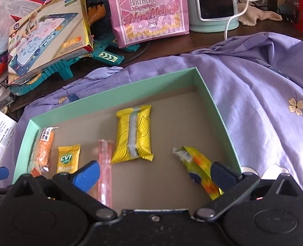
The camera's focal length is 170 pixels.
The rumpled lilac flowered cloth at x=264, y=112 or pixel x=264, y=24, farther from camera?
Pixel x=264, y=24.

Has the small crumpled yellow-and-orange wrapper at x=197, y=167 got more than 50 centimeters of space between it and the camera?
No.

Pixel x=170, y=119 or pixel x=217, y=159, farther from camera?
Pixel x=170, y=119.

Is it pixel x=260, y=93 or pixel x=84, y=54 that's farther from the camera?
Pixel x=84, y=54.

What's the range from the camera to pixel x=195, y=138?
26.8 centimeters.

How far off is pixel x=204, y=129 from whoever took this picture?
27.3 centimeters.

